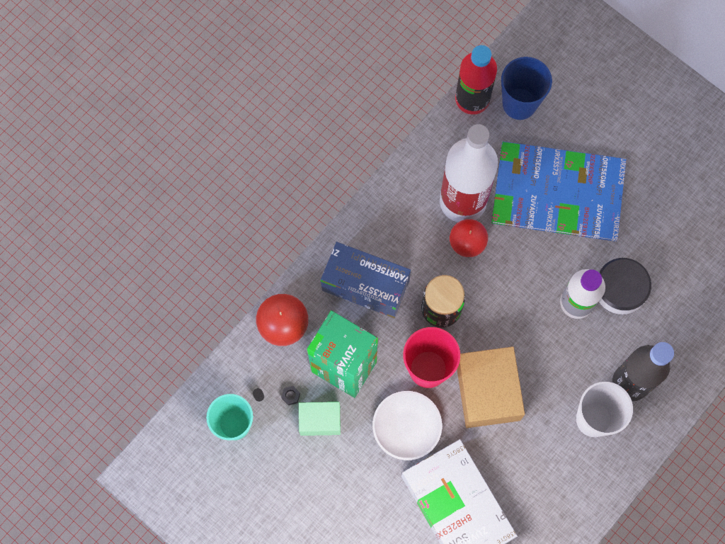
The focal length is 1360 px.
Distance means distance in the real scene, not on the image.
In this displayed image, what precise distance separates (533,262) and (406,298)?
0.210 m

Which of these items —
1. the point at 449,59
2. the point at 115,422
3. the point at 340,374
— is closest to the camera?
the point at 340,374

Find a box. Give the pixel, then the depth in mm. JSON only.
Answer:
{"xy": [365, 280], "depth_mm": 2074}

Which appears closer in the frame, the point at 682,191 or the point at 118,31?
the point at 682,191

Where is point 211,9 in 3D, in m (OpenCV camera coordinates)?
(-0.348, -0.604, 3.131)

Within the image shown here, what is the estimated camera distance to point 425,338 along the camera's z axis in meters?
2.053

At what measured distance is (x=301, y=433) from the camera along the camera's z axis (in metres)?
2.067

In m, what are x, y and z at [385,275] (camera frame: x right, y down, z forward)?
(0.035, 0.006, 2.076)

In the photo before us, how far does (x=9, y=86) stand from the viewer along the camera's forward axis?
308.3 cm

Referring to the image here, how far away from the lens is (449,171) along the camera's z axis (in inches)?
78.61

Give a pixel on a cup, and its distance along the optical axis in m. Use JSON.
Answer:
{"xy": [431, 356], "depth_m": 2.114}

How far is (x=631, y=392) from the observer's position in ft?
6.690

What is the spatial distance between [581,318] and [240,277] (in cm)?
103.6

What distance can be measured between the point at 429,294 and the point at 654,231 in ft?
1.310

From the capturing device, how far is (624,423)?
6.550ft

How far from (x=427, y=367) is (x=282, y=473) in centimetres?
27.6

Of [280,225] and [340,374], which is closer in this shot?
[340,374]

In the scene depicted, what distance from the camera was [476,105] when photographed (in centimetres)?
218.5

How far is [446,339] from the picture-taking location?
6.675 ft
